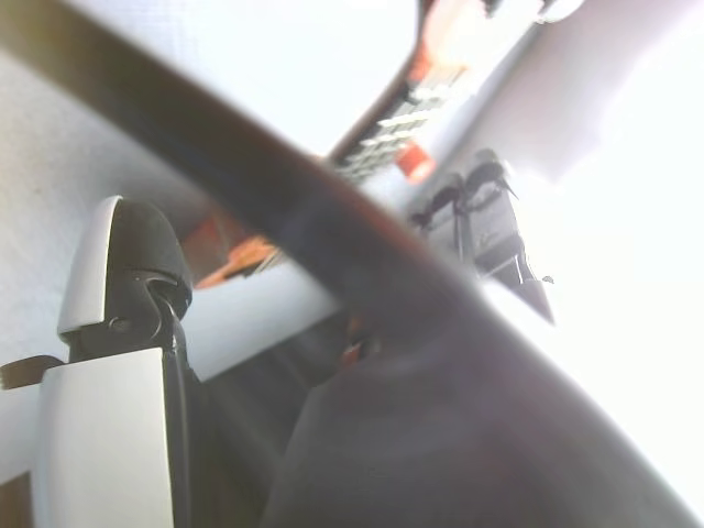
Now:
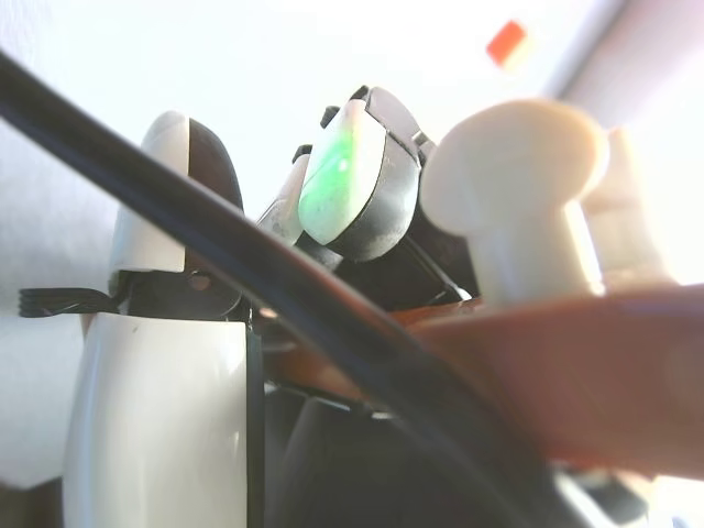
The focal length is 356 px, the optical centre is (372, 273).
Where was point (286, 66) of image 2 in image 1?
[208, 36]
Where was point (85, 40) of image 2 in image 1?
out of view
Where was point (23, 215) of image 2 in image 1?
out of view
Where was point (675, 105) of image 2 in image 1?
[641, 69]
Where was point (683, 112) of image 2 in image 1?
[648, 78]
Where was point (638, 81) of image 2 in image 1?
[604, 41]
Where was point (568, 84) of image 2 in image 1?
[531, 40]
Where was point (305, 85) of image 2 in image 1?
[234, 57]
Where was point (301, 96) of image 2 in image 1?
[232, 70]
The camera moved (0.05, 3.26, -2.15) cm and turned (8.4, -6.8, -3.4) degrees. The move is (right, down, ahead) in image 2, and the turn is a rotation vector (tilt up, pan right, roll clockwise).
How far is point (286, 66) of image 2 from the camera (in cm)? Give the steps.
In image 1: (208, 36)
Lens distortion: small
Without the rotation = (208, 36) rotated by (-8.4, 6.8, 3.4) degrees = (278, 106)
Shift in y = 106 - 66 = 40 px
Pixels from centre = 106 - 273 = -167 px
Depth = (focal length × move down - pixels from centre × move ahead) / shift = (356 × 3.26 - (-167) × (-2.15)) / 40 = (1160.56 - 359.05) / 40 = 801.51 / 40 = 20.0 cm
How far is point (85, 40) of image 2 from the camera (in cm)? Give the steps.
In image 1: out of view, so can't triangulate
Estimated depth ≈ 15.2 cm
